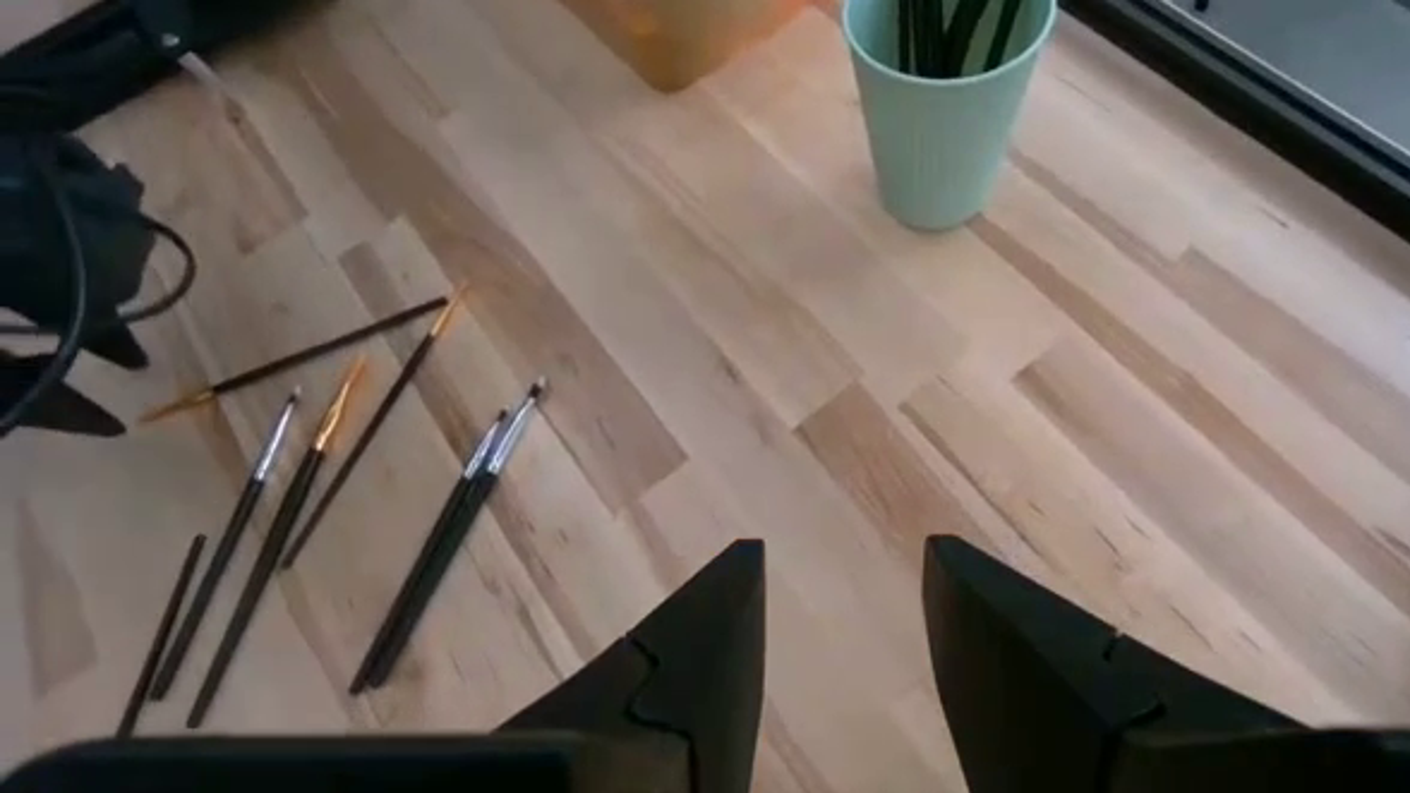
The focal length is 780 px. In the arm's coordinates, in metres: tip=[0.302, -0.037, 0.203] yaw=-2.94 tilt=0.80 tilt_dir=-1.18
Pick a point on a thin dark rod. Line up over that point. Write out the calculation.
Thin dark rod: at (195, 552)
Going straight down, the gripper lands at: (907, 701)
Error right in the picture ≈ -0.330 m
Error up in the picture ≈ 0.067 m
Picture right, in the arm's axes = (cos(yaw), sin(yaw)) = (cos(-2.94), sin(-2.94)) = (-0.980, -0.200)
Picture up, in the arm's axes = (-sin(yaw), cos(yaw)) = (0.200, -0.980)
Move = error right × picture right + error up × picture up = -0.330 × (-0.980, -0.200) + 0.067 × (0.200, -0.980) = (0.337, 0.000) m
Goal = tip + move = (0.302, -0.037) + (0.337, 0.000) = (0.639, -0.037) m
Length of the move = √(0.337² + 0.000²) = 0.337 m
Lined up already (within 0.02 m)? 0.337 ≥ 0.02, so no
